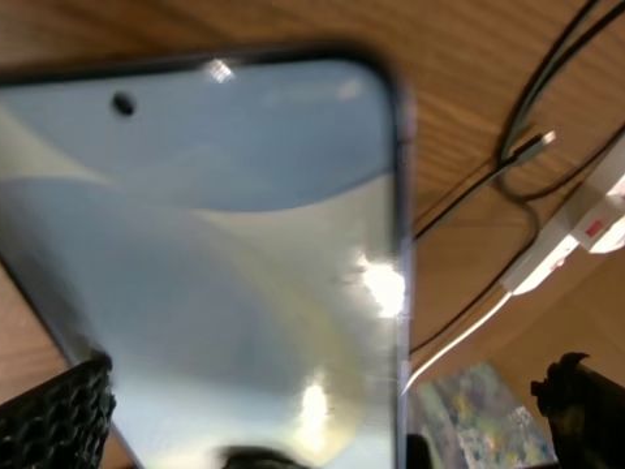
Input: Straight-line distance, gripper fingertips to the phone, in centimeters?
Output: 5.6 cm
Input: left/right distance from the fingertips to the white adapter near column 598, row 219
Report lengths in centimeters.
Output: right: 26.0 cm
Input: find the forward offset of the white adapter near column 598, row 219 from the fingertips along the approach axis
Report lengths in centimeters.
Output: 28.3 cm
